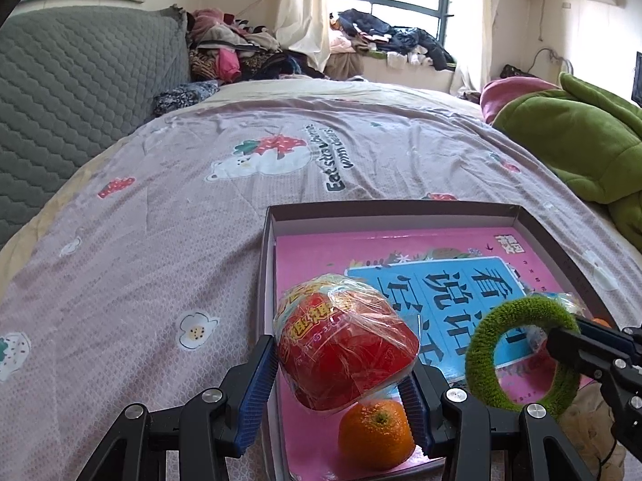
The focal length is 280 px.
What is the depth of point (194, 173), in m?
0.343
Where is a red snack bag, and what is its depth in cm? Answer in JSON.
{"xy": [345, 346], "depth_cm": 8.9}
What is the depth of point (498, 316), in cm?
12.9
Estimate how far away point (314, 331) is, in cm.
9.4
